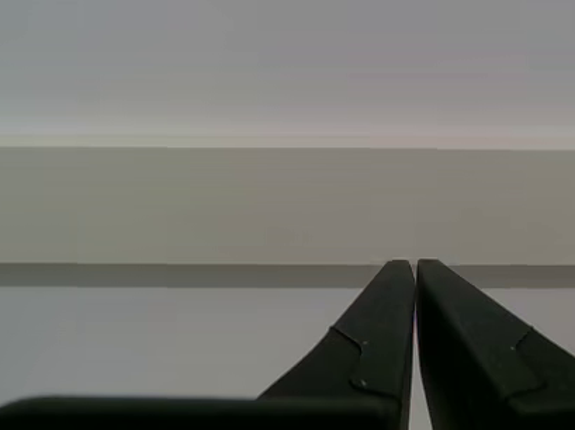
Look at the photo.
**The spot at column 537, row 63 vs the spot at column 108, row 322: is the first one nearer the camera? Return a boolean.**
true

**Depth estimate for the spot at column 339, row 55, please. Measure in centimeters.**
43.2 cm

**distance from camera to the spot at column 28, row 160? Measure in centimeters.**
48.5 cm

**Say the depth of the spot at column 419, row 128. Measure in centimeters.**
44.5 cm

